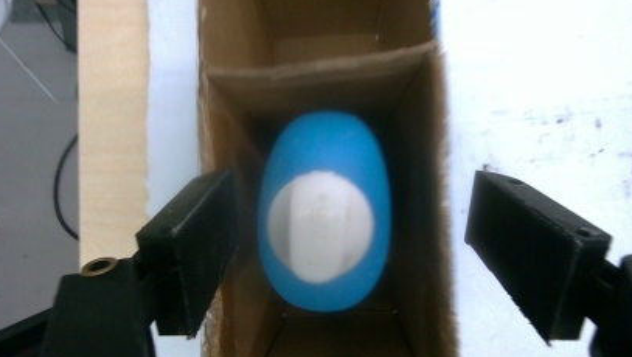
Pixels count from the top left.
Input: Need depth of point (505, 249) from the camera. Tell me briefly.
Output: The z-distance from the camera to point (505, 249) is 8.8 centimeters.
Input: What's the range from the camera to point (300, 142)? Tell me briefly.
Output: The camera is separated from point (300, 142) by 13.6 centimeters.
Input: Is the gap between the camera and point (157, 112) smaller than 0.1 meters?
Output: no
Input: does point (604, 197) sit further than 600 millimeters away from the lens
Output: no
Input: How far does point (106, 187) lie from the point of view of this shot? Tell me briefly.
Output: Point (106, 187) is at a depth of 32.7 centimeters.
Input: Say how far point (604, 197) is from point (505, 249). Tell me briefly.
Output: The estimated distance from point (505, 249) to point (604, 197) is 27.0 centimeters.
